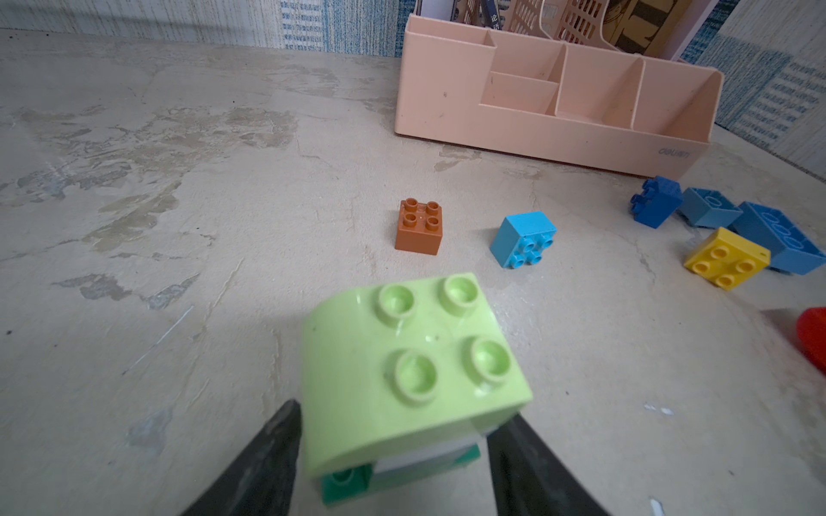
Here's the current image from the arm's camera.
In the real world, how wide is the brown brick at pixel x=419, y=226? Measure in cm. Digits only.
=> 3.0
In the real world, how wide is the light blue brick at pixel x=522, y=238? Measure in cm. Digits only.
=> 3.5
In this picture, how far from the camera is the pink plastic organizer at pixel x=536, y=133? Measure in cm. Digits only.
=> 28.6
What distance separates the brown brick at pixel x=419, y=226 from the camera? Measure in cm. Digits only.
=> 19.3
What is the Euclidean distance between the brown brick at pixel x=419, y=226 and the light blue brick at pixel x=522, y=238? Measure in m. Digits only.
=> 0.067
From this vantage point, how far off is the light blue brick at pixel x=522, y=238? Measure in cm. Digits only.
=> 18.6
